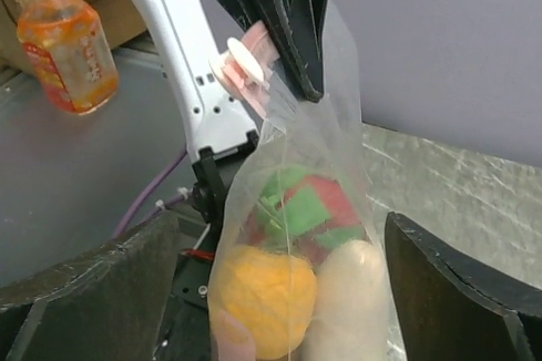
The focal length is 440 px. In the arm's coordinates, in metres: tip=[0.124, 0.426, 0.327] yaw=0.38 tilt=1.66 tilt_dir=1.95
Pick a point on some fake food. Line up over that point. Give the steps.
Fake food: at (265, 298)
Spot straight below the gripper: (280, 343)
Gap right in the image ~ -0.007 m
Gap up in the image ~ 0.014 m
Image right, in the arm's axes = (cos(yaw), sin(yaw)) = (cos(0.38), sin(0.38)) = (0.929, 0.371)
Image up, in the arm's axes = (-sin(yaw), cos(yaw)) = (-0.371, 0.929)
Move = gap right * image right + gap up * image up = -0.007 * (0.929, 0.371) + 0.014 * (-0.371, 0.929) = (-0.012, 0.010) m
Goal = tip + move = (0.124, 0.426) + (-0.012, 0.010) = (0.112, 0.436) m
Distance to move = sqrt((-0.012)**2 + 0.010**2) = 0.016 m
Lined up before the move (within 0.02 m)? 0.016 < 0.02, so yes
